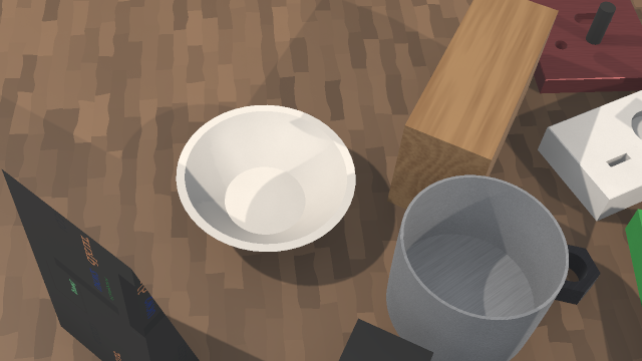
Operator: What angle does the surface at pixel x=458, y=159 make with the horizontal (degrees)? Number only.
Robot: 90
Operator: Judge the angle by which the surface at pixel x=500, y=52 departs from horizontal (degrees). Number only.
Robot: 0
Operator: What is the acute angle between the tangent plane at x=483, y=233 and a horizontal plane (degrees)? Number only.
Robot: 88
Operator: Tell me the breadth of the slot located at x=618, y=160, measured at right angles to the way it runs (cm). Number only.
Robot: 0.4
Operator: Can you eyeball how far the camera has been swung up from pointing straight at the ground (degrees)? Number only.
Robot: 35
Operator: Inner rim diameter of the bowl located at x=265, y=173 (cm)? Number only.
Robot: 8.5
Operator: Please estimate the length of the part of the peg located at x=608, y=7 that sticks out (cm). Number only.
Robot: 2.7
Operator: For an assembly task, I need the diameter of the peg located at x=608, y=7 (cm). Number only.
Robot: 0.9
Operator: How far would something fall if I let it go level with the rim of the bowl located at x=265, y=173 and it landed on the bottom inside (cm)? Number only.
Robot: 2.4
